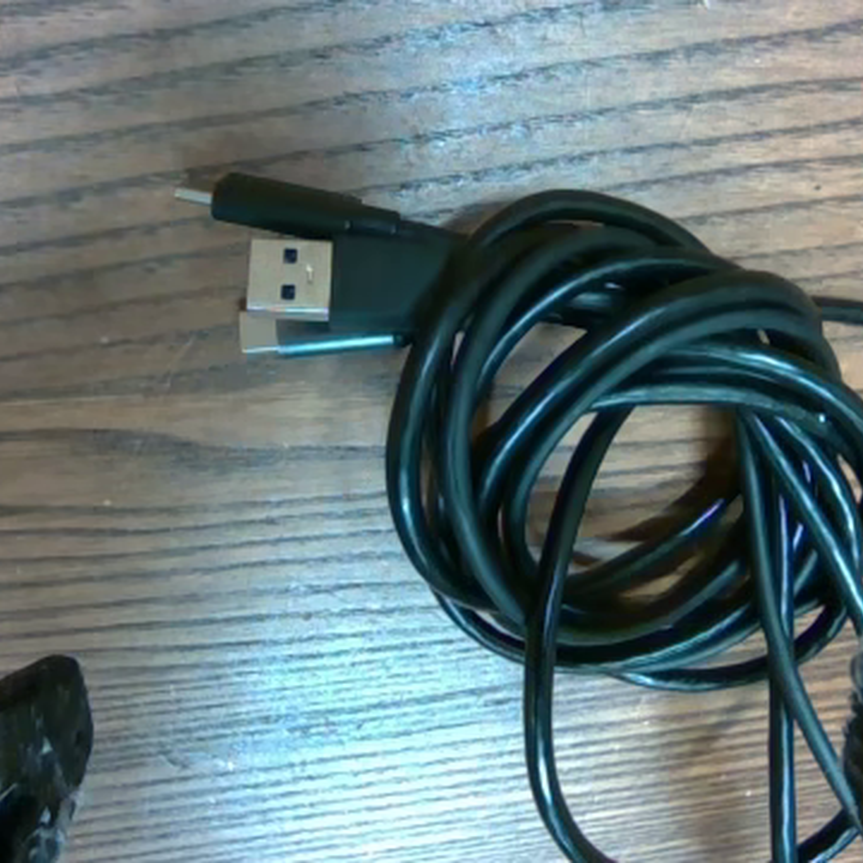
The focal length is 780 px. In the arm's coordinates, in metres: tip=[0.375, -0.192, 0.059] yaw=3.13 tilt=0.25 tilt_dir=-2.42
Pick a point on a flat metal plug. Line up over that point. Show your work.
Flat metal plug: at (293, 272)
Where the gripper would land: (433, 578)
Error right in the picture ≈ -0.021 m
Error up in the picture ≈ 0.049 m
Picture right, in the arm's axes = (cos(yaw), sin(yaw)) = (cos(3.13), sin(3.13)) = (-1.000, 0.012)
Picture up, in the arm's axes = (-sin(yaw), cos(yaw)) = (-0.012, -1.000)
Move = error right * picture right + error up * picture up = -0.021 * (-1.000, 0.012) + 0.049 * (-0.012, -1.000) = (0.020, -0.049) m
New position = tip + move = (0.375, -0.192) + (0.020, -0.049) = (0.395, -0.241) m
Distance to move = sqrt(0.020^2 + (-0.049)^2) = 0.053 m
Lined up before the move (within 0.02 m)? 0.053 >= 0.02, so no
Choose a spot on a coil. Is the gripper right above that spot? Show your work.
Coil: at (763, 336)
Where the gripper would land: (433, 578)
Error right in the picture ≈ 0.057 m
Error up in the picture ≈ 0.039 m
Picture right, in the arm's axes = (cos(yaw), sin(yaw)) = (cos(3.13), sin(3.13)) = (-1.000, 0.012)
Picture up, in the arm's axes = (-sin(yaw), cos(yaw)) = (-0.012, -1.000)
Move = error right * picture right + error up * picture up = 0.057 * (-1.000, 0.012) + 0.039 * (-0.012, -1.000) = (-0.057, -0.038) m
New position = tip + move = (0.375, -0.192) + (-0.057, -0.038) = (0.318, -0.230) m
Distance to move = sqrt((-0.057)^2 + (-0.038)^2) = 0.069 m
Lined up (within 0.02 m)? 0.069 >= 0.02, so no
